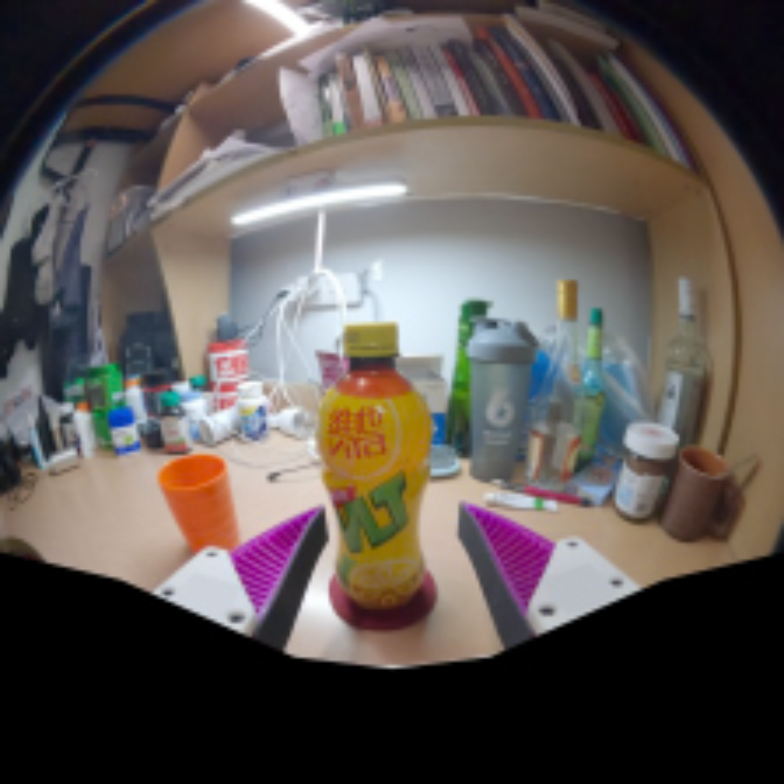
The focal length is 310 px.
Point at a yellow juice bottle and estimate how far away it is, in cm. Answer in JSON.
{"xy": [376, 474], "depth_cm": 14.4}
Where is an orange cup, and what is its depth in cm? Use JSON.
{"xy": [201, 498], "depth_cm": 20.9}
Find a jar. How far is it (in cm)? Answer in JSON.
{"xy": [645, 467], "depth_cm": 24.6}
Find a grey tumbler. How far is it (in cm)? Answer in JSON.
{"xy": [502, 397], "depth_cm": 36.9}
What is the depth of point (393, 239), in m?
0.663
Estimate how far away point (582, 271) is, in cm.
55.2
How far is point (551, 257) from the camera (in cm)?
56.8
